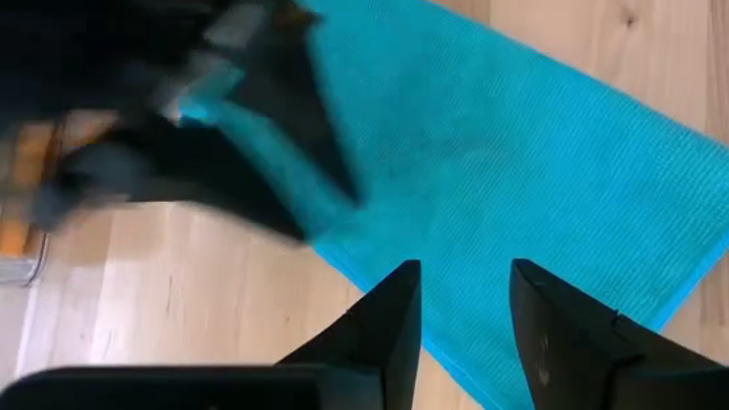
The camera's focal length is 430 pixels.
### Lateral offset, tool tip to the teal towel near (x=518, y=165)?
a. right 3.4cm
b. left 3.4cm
a

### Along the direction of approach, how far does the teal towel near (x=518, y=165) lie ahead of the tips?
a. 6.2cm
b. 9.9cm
b

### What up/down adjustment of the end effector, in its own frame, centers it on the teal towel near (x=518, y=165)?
Up 0.7cm

